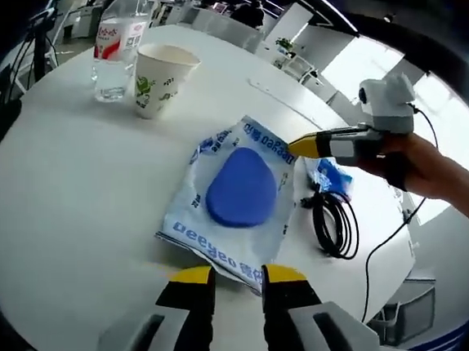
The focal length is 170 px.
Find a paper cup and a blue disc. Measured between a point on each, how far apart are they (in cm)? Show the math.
Paper cup: pixel (165, 65), depth ~ 12.2 cm
Blue disc: pixel (242, 193), depth ~ 17.9 cm
Difference across the image ~ 14.3 cm
Depth difference = 17.9 - 12.2 = 5.7 cm
Distance = sqrt(difference across the image**2 + depth difference**2) = sqrt(14.3**2 + 5.7**2) = 15.4 cm
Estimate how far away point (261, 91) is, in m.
0.41
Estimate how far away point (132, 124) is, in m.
0.16
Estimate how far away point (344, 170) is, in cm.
42.8
